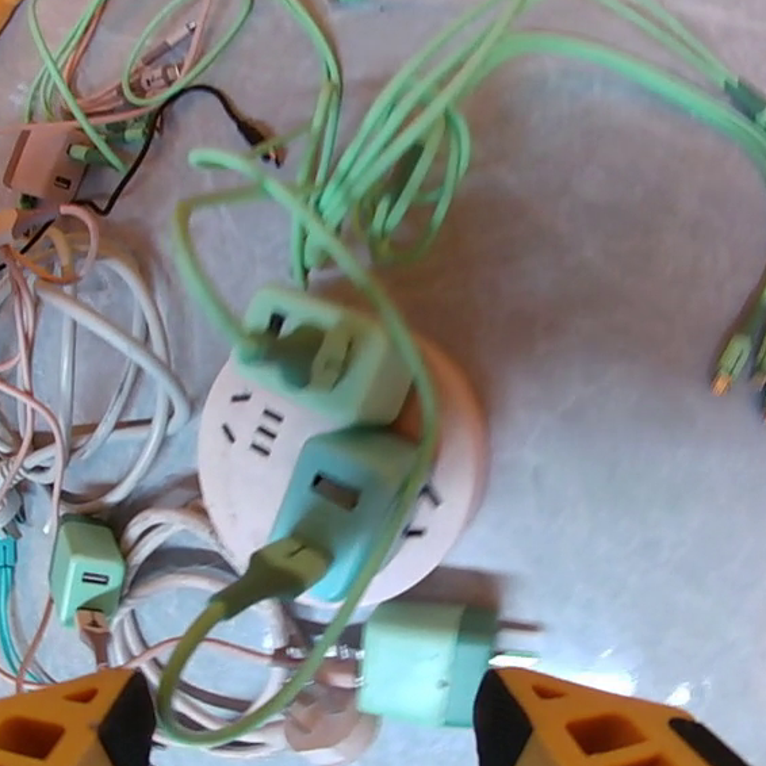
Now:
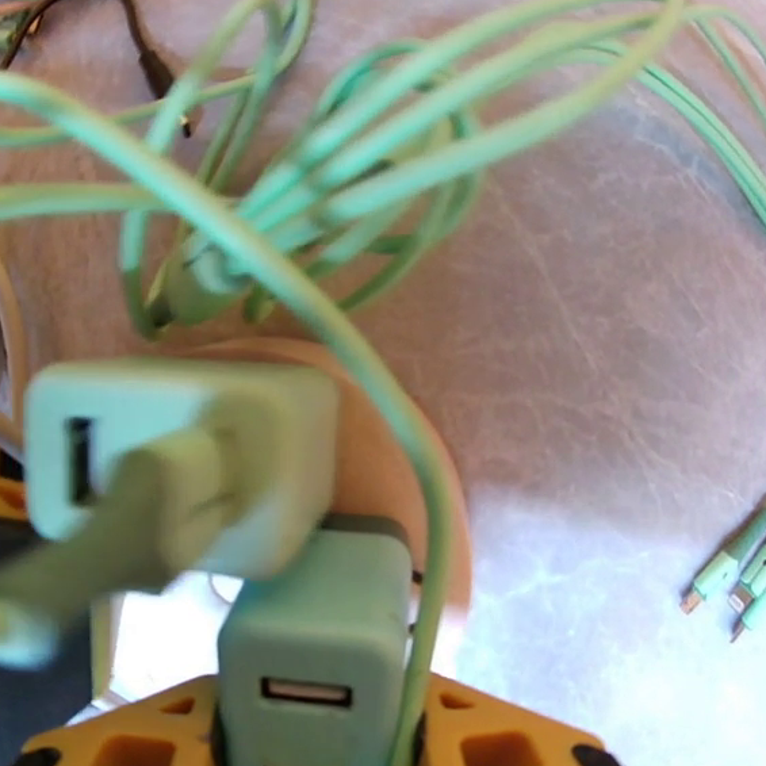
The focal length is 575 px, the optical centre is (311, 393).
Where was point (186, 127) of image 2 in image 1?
[276, 161]
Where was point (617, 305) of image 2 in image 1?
[568, 189]
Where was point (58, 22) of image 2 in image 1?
[175, 117]
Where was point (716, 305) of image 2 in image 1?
[642, 168]
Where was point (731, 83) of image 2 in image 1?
[610, 23]
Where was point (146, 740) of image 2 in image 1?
on the gripper
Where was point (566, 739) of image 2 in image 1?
on the gripper
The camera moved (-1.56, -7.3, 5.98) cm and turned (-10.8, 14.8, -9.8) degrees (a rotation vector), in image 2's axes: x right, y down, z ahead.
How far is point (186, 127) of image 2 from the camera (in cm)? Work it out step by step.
Match in image 1: (276, 161)
Lens distortion: too large to triangulate
Depth by eye ≈ 13.6 cm
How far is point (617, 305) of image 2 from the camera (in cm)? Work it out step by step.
Match in image 1: (568, 189)
Lens distortion: too large to triangulate
Depth by eye ≈ 12.4 cm
